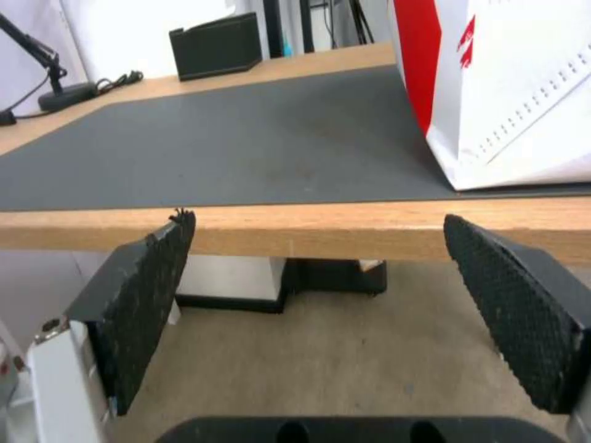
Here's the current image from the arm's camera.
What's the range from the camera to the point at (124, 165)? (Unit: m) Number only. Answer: 0.410
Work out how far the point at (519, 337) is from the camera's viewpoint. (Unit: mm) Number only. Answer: 85
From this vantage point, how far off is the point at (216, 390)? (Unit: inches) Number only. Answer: 44.1
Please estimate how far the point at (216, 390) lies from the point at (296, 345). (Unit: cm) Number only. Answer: 32.4
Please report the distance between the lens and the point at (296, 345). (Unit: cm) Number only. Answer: 119.7
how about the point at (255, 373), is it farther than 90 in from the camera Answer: nope
